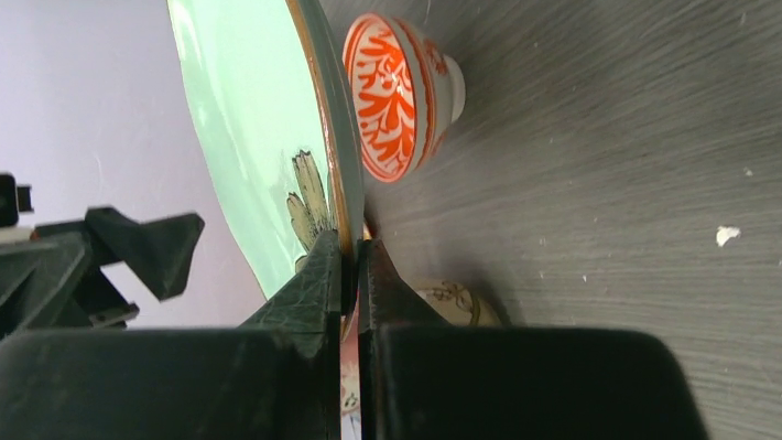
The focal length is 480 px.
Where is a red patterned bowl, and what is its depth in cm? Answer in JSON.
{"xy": [425, 84], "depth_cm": 27.8}
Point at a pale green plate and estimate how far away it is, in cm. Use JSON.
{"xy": [267, 89], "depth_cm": 19.4}
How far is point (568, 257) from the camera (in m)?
0.268
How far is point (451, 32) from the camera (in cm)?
32.8
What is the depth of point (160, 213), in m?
0.740
